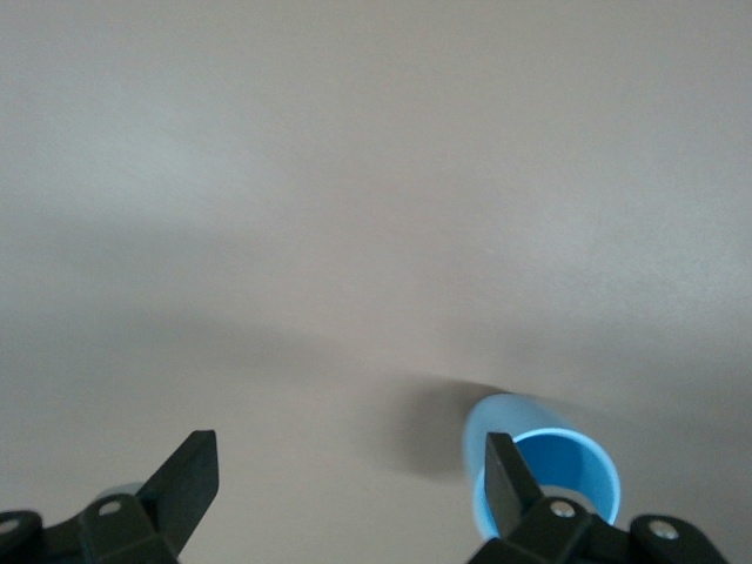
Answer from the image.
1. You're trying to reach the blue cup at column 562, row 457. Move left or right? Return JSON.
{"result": "right"}
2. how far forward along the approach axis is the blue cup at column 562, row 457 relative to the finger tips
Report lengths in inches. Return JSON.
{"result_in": 4.8}
